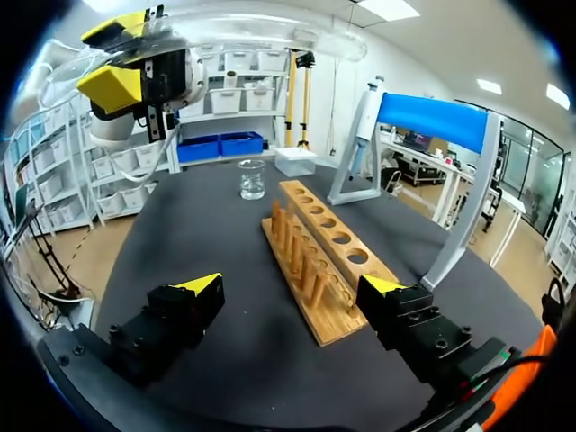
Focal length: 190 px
In camera coordinates, the surface at [346, 270] has a depth of 16.0 centimetres.
Going straight from the surface at [223, 105] to the rack located at [326, 261] covers 168.2 centimetres.
Checking the surface at [406, 142] against the surface at [400, 267], the one with less depth is the surface at [400, 267].
Comparing how far the rack located at [326, 261] and the surface at [162, 130] are from the camera, the nearer is the surface at [162, 130].
From the lens, the surface at [355, 165] is about 35.2 centimetres away.
